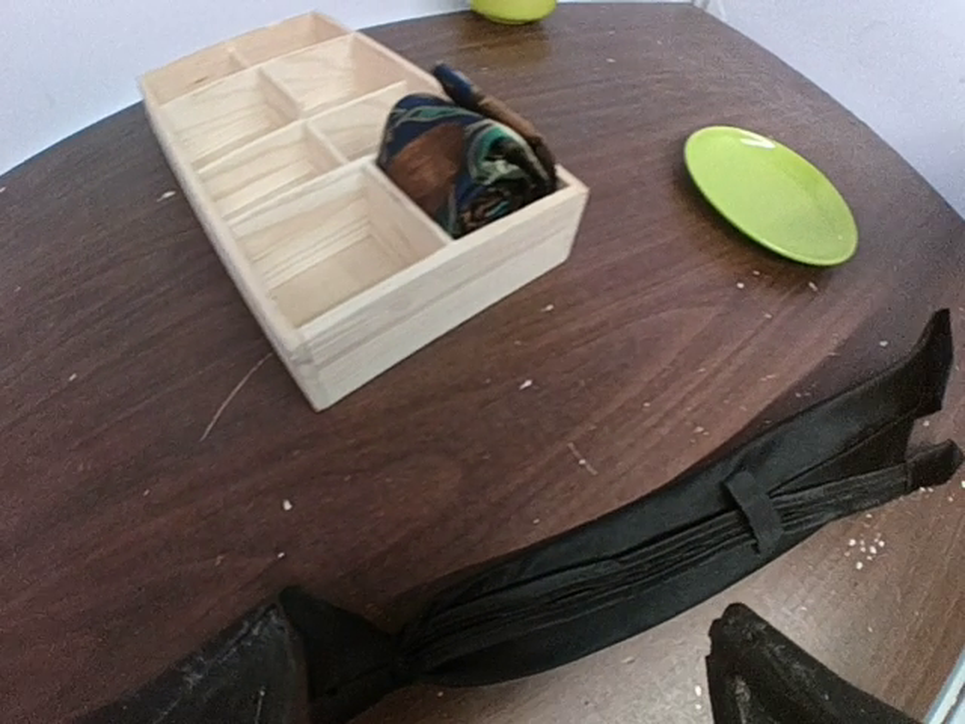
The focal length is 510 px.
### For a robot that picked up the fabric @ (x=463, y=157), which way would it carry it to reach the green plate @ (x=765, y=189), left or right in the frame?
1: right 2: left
1

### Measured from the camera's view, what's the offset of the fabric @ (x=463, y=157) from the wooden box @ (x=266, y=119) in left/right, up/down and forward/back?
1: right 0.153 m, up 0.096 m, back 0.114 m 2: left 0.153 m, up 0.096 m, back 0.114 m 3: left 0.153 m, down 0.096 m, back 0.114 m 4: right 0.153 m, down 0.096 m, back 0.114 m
4

